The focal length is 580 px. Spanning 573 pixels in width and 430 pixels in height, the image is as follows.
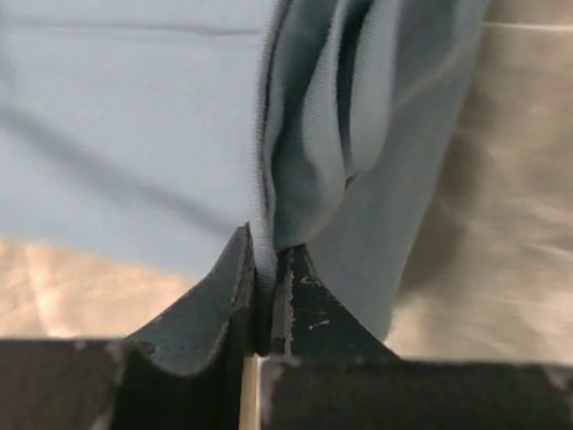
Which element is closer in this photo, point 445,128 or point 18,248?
point 445,128

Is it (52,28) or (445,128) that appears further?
(52,28)

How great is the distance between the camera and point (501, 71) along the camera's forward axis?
0.22 metres

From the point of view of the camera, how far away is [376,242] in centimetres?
18.9

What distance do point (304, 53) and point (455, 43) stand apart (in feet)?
0.23

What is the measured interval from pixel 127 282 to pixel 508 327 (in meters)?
0.17

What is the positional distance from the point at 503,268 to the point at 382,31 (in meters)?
0.11

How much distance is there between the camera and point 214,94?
25.6 cm

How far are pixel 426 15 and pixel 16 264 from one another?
0.24m

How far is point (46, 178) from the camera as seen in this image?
0.29 metres

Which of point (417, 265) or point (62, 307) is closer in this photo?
point (417, 265)

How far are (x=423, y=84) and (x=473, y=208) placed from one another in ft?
0.20

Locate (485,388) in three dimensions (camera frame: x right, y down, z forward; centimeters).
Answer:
(1.1, 1.0, 3.3)

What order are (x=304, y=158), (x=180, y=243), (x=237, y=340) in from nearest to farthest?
1. (x=237, y=340)
2. (x=304, y=158)
3. (x=180, y=243)

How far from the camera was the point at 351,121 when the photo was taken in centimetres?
14.6

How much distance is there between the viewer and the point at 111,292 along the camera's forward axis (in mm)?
286

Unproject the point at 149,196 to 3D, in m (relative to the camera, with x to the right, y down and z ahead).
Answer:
(-0.064, -0.009, 0.271)

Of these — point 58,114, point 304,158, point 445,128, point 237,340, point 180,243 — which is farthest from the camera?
point 58,114

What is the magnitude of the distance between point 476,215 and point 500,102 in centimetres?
4.4

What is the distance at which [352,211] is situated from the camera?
0.600 feet

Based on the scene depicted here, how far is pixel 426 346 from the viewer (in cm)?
23.1

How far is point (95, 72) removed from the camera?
0.921 ft

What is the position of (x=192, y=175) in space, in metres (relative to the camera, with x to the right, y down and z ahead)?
(-0.043, -0.018, 0.262)
